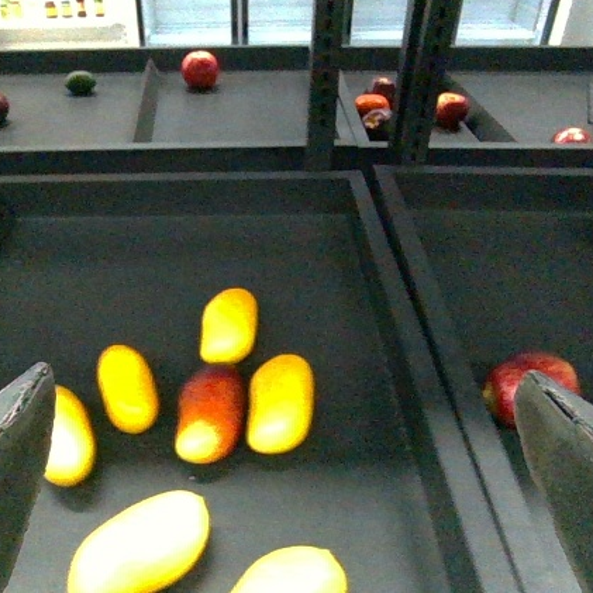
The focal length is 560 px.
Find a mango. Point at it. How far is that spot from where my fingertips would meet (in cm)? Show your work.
Where the fingertips would meet: at (282, 387), depth ≈ 10.0 cm
Mango: at (151, 542), depth ≈ 44.4 cm
Forward = object depth - fingertip depth = 44.4 - 10.0 = 34.4 cm
Right of the fingertips ≈ -7.7 cm
Down from the fingertips ≈ 20.1 cm
Distance = √(forward² + right² + down²) = √(34.4² + (-7.7)² + 20.1²) = 40.6 cm
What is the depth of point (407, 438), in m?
0.569
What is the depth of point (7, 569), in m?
0.084
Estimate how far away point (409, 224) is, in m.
0.773
